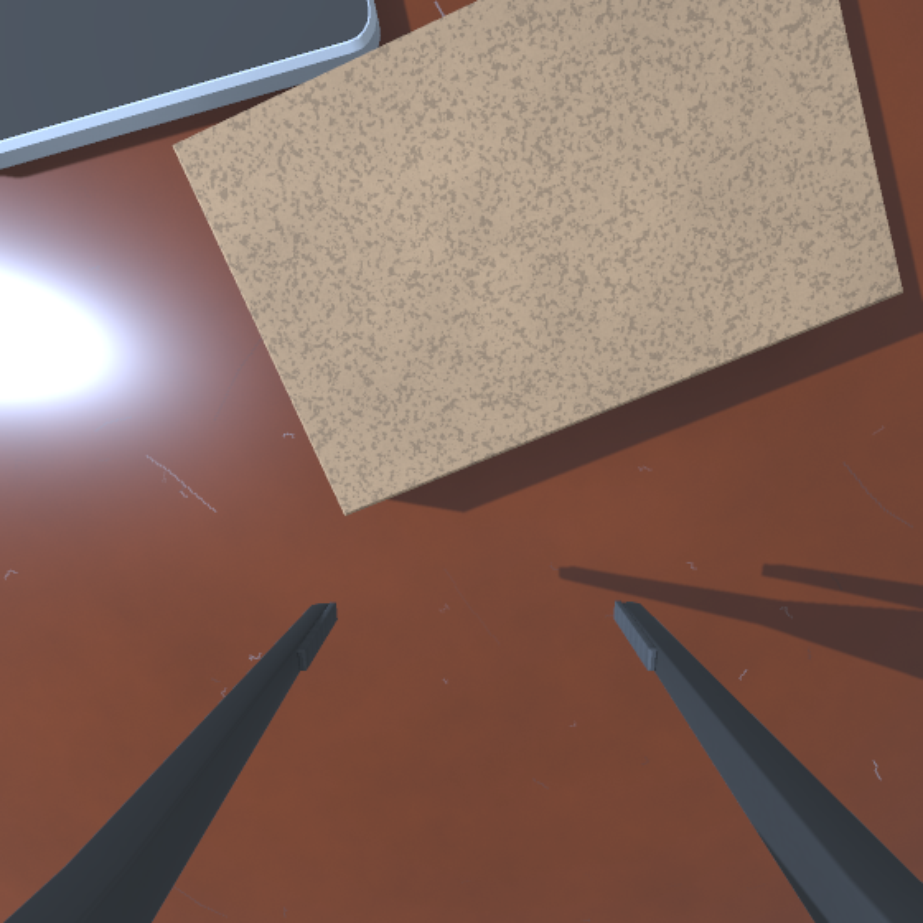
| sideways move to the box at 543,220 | right 1.8 centimetres |
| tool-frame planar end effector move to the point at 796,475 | right 12.0 centimetres, up 2.3 centimetres |
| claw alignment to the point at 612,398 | right 4.0 centimetres, up 5.1 centimetres |
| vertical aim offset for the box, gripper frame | up 9.8 centimetres |
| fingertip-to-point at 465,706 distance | 8.8 centimetres |
